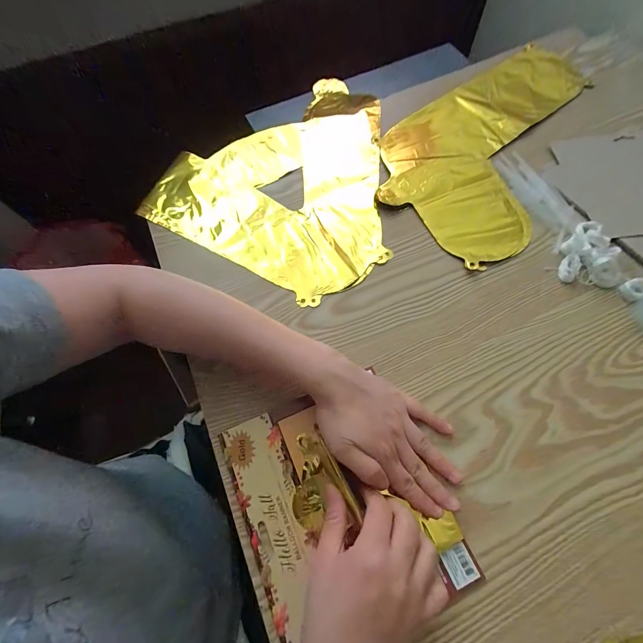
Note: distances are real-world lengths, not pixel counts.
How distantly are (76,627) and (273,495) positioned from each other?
14.1 centimetres

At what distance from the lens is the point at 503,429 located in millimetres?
295

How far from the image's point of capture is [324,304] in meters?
0.353

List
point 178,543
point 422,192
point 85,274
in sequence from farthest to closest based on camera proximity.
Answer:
1. point 422,192
2. point 178,543
3. point 85,274

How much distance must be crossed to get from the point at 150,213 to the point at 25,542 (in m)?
0.365

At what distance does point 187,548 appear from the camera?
0.315 metres

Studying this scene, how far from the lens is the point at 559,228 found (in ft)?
1.257

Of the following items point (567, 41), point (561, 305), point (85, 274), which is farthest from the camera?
point (567, 41)

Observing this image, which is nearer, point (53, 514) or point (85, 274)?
point (53, 514)

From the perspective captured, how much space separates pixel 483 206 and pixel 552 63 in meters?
0.349

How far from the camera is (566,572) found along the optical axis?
0.825 feet

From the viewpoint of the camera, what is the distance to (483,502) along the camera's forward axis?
272 millimetres

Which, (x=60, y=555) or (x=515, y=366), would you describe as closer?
(x=60, y=555)

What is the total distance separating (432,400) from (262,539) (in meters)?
0.196

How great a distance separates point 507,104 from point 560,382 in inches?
16.60

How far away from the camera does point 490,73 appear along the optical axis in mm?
499

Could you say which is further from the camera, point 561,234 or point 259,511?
point 561,234

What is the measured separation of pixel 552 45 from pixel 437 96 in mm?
252

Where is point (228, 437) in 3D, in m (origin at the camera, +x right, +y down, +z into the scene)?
(-0.087, 0.109, 0.294)

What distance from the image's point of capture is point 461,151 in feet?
1.443

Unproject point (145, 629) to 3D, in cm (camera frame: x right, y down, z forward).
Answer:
(-13.4, 23.6, 23.9)

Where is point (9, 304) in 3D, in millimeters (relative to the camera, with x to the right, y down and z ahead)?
(-205, -11, 206)

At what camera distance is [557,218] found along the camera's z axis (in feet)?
1.277
